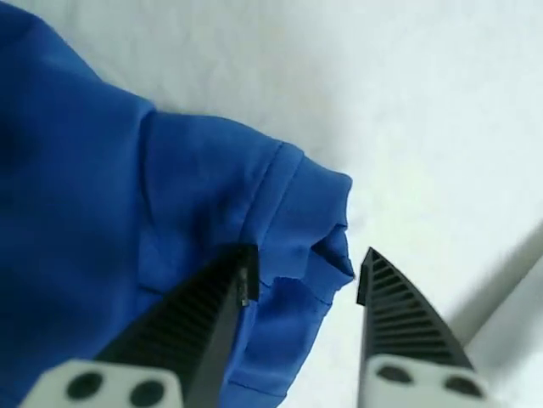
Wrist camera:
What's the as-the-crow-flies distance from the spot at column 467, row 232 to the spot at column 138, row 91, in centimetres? approx 13 cm
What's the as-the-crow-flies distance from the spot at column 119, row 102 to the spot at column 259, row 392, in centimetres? approx 12 cm
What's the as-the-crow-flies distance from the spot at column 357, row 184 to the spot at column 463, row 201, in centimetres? approx 4 cm
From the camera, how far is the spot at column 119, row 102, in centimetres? Roughly 12 cm from the viewpoint.
